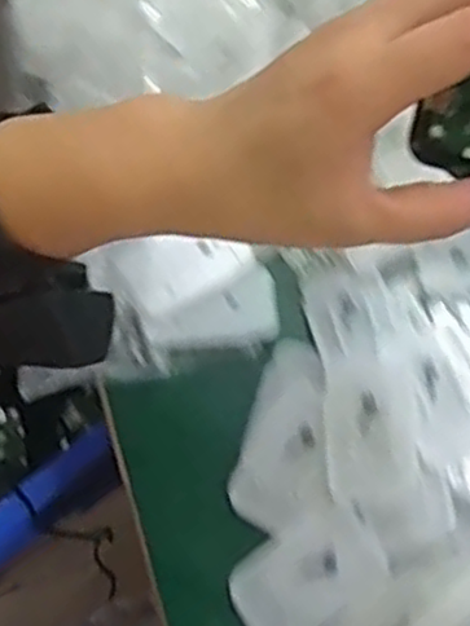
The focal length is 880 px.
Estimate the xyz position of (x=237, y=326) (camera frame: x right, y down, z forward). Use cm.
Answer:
(0.2, 0.7, 46.0)

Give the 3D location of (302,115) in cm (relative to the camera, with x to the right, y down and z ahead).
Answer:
(2.0, -6.0, 26.0)

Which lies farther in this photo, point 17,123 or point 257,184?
point 17,123

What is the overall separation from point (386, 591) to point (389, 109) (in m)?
0.25

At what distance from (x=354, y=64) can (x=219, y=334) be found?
227 millimetres

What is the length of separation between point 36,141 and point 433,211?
0.465ft

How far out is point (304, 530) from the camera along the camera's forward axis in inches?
16.69

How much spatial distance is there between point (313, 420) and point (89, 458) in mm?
185

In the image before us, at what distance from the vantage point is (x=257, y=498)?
1.418 ft

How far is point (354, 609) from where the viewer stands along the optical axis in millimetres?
412

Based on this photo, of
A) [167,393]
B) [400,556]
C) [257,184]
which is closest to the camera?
[257,184]

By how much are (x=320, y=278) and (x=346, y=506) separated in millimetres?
121

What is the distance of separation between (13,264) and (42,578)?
830 millimetres

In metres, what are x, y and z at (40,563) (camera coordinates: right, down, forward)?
(-0.230, 0.297, 1.085)

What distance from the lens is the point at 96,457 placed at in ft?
1.85

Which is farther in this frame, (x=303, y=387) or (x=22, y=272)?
(x=303, y=387)

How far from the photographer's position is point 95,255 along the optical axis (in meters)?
0.46

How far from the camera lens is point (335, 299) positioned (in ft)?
1.54

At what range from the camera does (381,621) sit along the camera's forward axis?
0.41 meters

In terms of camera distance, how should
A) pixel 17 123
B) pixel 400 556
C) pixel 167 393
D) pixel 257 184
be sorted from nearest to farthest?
pixel 257 184
pixel 17 123
pixel 400 556
pixel 167 393

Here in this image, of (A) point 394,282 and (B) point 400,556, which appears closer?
(B) point 400,556

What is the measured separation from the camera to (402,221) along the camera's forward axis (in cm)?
27.6

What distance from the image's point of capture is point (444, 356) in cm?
44.1
